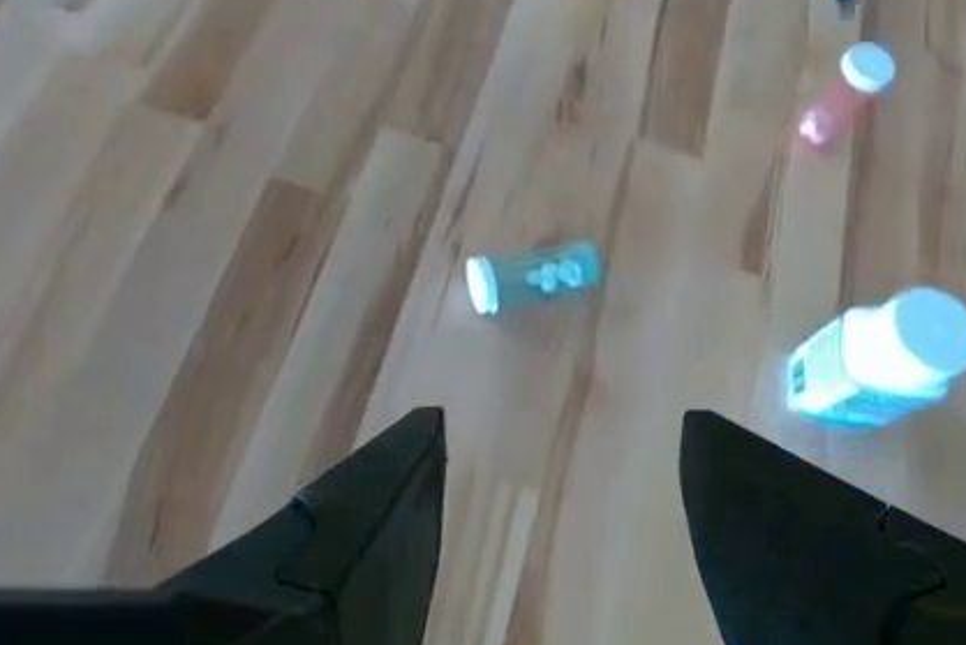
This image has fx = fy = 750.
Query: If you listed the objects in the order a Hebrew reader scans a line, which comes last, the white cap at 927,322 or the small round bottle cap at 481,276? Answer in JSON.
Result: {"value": "the small round bottle cap"}
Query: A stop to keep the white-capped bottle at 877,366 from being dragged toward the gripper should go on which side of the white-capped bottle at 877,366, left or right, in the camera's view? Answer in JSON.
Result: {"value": "left"}
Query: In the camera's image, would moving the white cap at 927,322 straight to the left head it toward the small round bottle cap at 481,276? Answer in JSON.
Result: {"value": "yes"}
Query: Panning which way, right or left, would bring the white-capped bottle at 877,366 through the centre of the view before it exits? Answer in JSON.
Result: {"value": "right"}
